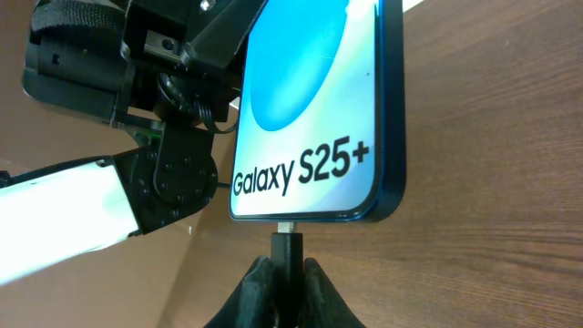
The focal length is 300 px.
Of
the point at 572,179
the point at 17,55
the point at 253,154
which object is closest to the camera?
the point at 253,154

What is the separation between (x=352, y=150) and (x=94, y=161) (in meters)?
0.191

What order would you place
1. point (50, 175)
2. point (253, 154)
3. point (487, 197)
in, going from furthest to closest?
point (487, 197)
point (50, 175)
point (253, 154)

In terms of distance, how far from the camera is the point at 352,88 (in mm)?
67

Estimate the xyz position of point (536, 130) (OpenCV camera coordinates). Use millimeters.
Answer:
(225, -29, 266)

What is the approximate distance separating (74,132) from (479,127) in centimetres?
85.9

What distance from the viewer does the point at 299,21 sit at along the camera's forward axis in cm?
9.4

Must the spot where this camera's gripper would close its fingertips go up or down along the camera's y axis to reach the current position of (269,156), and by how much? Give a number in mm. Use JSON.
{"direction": "up", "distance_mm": 37}

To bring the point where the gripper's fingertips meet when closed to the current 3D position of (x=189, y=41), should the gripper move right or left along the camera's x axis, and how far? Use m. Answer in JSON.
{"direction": "left", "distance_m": 0.045}

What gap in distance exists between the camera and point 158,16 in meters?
0.141

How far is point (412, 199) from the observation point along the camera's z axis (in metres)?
0.337

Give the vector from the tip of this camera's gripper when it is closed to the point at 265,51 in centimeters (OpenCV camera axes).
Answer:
(-0.9, -7.7, 1.7)

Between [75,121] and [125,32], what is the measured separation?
76.2 centimetres

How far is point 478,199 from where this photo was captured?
279 millimetres

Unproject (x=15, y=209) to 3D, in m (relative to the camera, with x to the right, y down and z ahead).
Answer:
(-0.161, 0.027, 0.173)

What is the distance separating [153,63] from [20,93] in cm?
78.5

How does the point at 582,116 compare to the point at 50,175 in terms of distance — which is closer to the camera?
the point at 50,175

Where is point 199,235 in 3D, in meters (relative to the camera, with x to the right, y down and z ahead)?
(-0.244, 0.199, 0.809)

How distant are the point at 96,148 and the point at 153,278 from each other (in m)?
0.371

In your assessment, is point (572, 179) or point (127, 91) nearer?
point (127, 91)

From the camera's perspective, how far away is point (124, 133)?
31.46 inches

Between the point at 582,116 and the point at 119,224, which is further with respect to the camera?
the point at 582,116

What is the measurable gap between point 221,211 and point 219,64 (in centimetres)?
65.4

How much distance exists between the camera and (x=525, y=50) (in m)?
0.310

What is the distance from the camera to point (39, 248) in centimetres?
17.7

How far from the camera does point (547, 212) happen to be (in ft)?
0.765

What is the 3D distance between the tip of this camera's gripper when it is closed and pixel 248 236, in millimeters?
520
